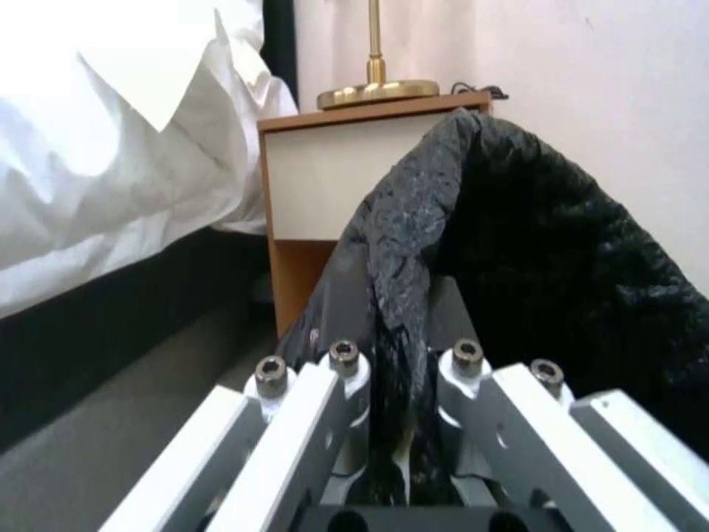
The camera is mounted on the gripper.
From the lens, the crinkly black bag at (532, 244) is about 194 mm away.
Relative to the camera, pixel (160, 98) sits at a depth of 379 mm.
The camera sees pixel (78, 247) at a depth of 388 mm.
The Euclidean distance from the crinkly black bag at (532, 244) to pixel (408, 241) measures 108 mm.
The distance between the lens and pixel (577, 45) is 705 mm.
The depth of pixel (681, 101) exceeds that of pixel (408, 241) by 544 mm.
